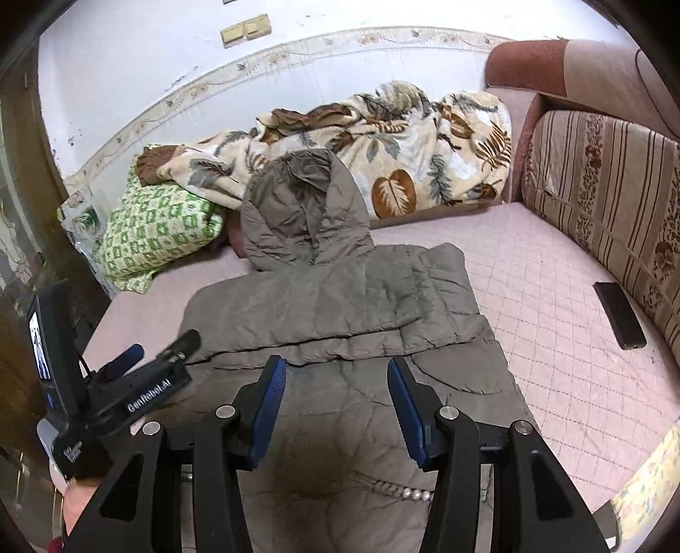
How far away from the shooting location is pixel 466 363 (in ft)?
0.92

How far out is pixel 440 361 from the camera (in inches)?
11.59

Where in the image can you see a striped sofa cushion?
[603, 199]

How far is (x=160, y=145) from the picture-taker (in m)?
0.66

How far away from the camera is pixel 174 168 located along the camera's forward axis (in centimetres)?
55.1

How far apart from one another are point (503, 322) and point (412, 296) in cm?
15.9

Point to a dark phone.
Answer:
[618, 314]

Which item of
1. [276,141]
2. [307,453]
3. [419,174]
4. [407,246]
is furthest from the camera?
[276,141]

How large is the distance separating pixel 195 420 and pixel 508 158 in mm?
866

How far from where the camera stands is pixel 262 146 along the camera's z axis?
61.9 cm

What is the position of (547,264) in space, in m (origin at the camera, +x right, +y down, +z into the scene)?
(0.433, -0.058, 0.402)

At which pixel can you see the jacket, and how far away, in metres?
(340, 297), 0.370 metres

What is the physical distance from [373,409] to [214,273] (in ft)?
1.84

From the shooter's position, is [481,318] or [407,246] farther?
[407,246]

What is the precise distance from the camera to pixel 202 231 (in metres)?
0.57

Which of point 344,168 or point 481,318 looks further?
point 344,168

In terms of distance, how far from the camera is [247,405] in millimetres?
80

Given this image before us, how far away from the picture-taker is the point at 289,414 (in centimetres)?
28.9

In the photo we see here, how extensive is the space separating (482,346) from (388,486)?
0.20 meters

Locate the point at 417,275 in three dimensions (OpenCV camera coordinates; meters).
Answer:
(0.124, -0.027, 0.384)

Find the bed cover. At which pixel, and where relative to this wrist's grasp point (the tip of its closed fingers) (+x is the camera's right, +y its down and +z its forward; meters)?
(552, 297), offset (0.378, -0.028, 0.211)
